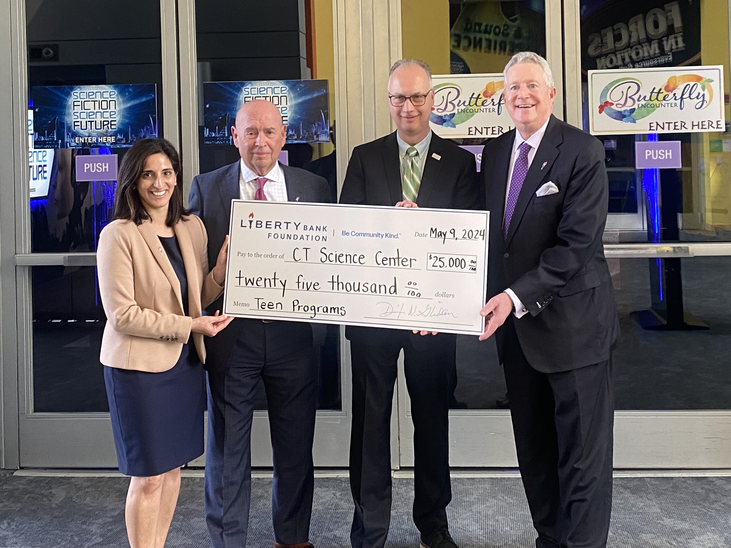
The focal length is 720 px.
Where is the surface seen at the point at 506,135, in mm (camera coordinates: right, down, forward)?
(538, -529, 2741)

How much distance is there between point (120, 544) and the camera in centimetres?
303

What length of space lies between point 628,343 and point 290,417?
1.94 m

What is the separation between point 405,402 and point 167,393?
1.67 m

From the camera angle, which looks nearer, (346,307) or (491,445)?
(346,307)

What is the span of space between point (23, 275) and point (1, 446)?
38.0 inches

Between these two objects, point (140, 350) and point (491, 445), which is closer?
point (140, 350)

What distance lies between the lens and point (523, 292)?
248 centimetres

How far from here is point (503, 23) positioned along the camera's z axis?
3.73 metres

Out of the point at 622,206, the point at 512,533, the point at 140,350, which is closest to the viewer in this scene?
the point at 140,350

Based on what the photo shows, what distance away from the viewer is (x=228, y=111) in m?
3.82

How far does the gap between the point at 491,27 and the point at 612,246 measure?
51.1 inches

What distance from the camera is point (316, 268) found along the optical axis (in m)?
2.68

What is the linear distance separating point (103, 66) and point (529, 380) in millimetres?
2791

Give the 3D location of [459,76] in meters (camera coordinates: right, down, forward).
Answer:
(0.49, -1.02, 3.71)

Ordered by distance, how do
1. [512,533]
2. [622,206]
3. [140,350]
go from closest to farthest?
[140,350]
[512,533]
[622,206]

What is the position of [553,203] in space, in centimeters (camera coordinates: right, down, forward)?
(66, -25, 253)

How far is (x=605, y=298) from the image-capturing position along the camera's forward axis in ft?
8.54

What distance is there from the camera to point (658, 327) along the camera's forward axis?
12.3ft

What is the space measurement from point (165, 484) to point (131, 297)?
0.71 meters

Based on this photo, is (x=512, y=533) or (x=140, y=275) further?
(x=512, y=533)

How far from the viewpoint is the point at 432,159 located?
9.14 feet

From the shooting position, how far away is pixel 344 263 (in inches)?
105
